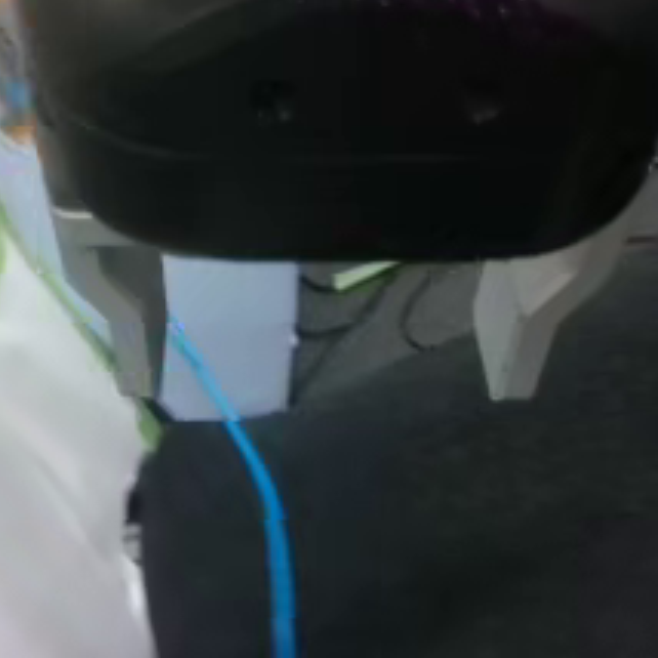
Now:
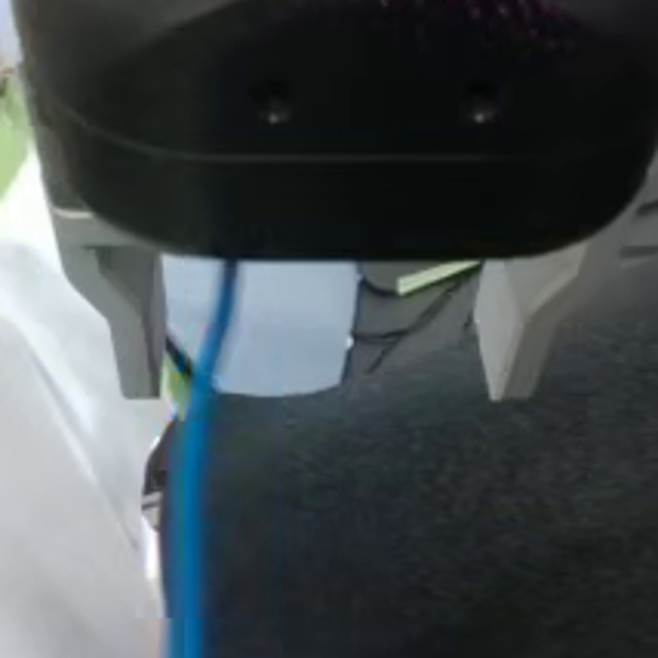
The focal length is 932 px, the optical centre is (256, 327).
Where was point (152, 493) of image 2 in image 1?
[131, 525]
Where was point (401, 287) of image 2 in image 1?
[337, 283]
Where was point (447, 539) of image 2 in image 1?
[400, 565]
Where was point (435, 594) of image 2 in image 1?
[392, 615]
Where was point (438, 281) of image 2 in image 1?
[373, 274]
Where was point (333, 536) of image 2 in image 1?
[302, 566]
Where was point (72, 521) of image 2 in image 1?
[80, 592]
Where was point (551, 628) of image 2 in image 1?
[490, 640]
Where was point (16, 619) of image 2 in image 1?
out of view
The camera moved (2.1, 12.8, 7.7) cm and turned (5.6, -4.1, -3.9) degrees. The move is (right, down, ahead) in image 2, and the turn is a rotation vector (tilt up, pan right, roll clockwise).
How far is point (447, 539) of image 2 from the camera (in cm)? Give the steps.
Match in image 1: (400, 565)
Lens distortion: small
With the camera's turn undone = (400, 565) rotated by (-5.6, 4.1, 3.9) degrees = (454, 681)
Disparity in y = 681 − 539 = 142 px
Pixels from centre = 681 − 327 = 354 px
Depth = (focal length × move down − pixels from centre × move ahead) ÷ disparity = (932 × 12.8 − 354 × 7.7) ÷ 142 = (11929.6 − 2725.8) ÷ 142 = 9203.8 ÷ 142 = 64.8 cm
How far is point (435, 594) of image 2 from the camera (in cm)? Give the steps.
Match in image 1: (392, 615)
Lens distortion: small
With the camera's turn undone = (392, 615) rotated by (-5.6, 4.1, 3.9) degrees = (443, 734)
Disparity in y = 734 − 594 = 140 px
Pixels from centre = 734 − 327 = 407 px
Depth = (focal length × move down − pixels from centre × move ahead) ÷ disparity = (932 × 12.8 − 407 × 7.7) ÷ 140 = (11929.6 − 3133.9) ÷ 140 = 8795.7 ÷ 140 = 62.8 cm
